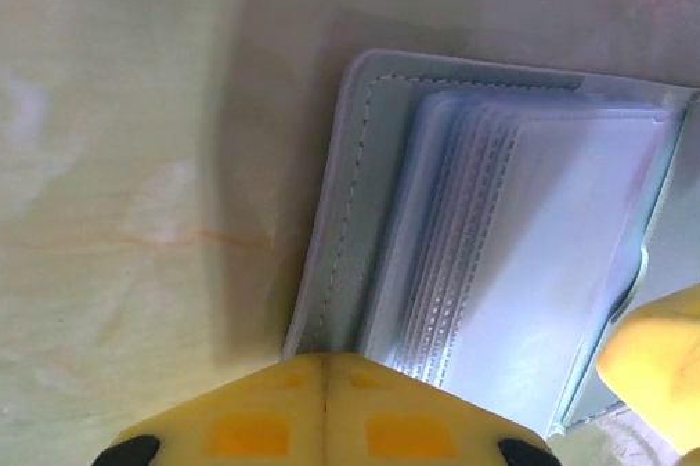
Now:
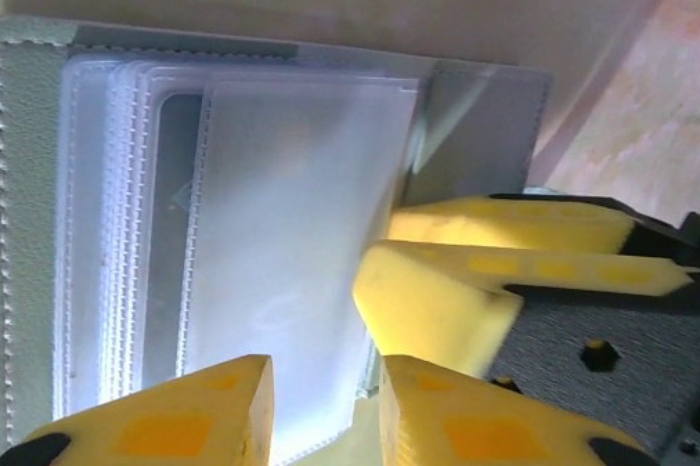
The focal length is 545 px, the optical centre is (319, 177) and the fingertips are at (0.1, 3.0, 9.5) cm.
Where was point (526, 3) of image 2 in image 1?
out of view
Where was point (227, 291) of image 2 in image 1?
[494, 329]
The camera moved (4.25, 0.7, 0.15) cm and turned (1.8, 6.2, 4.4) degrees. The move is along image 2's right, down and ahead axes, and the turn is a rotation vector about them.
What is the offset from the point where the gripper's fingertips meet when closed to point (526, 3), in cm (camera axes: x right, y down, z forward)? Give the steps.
Same point in image 1: out of view, so can't triangulate
Depth ≈ 16.3 cm
Right of the camera = (x - centre x) * depth / focal length = (526 - 319) * 16.3 / 545 = 6.2 cm
Down from the camera = (y - centre y) * depth / focal length = (3 - 177) * 16.3 / 545 = -5.2 cm
Offset = (right, down, depth) - fingertips = (6.2, -5.2, 16.3) - (0.1, 3.0, 9.5) = (6.1, -8.2, 6.8) cm
Between the fingers? no
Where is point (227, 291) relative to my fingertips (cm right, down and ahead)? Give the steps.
Same point in image 1: (494, 329)
Lens distortion: small
Without the rotation = (494, 329) rotated by (-1.8, -6.2, -4.4) degrees = (444, 331)
Shift in x = 444 - 227 = 217 px
Pixels from centre = 444 - 319 = 125 px
Depth = (focal length * move right - pixels from centre * move ahead) / shift = (545 * 4.25 - 125 * 0.15) / 217 = (2316.25 - 18.75) / 217 = 2297.5 / 217 = 10.6 cm
Right of the camera = (x - centre x) * depth / focal length = (227 - 319) * 10.6 / 545 = -1.8 cm
Down from the camera = (y - centre y) * depth / focal length = (291 - 177) * 10.6 / 545 = 2.2 cm
Offset = (right, down, depth) - fingertips = (-1.8, 2.2, 10.6) - (0.1, 3.0, 9.5) = (-1.9, -0.8, 1.1) cm
Between the fingers? maybe
